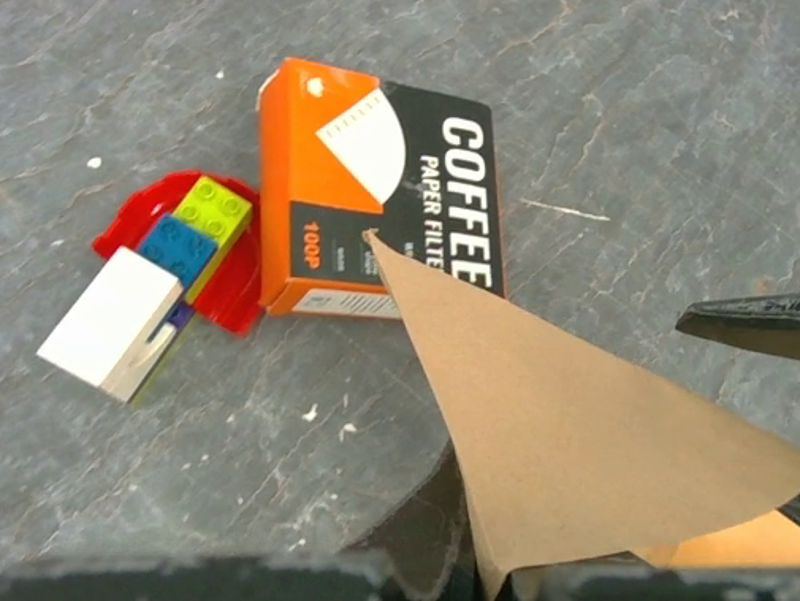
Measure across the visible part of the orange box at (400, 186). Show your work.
Actual size ≈ 14.0 cm
Edge pixels: (259, 188), (495, 185)
Apparent size = sqrt((495 - 259)^2 + (188 - 185)^2) = 236 px
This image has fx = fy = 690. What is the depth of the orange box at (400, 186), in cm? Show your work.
Distance = focal length * actual size / apparent size = 690 * 14.0 / 236 = 40.9 cm
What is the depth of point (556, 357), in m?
0.117
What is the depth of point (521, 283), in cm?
47.9
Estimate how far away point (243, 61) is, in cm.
45.7
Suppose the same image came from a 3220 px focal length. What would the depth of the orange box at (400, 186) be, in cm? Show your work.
Distance = focal length * actual size / apparent size = 3220 * 14.0 / 236 = 191.0 cm
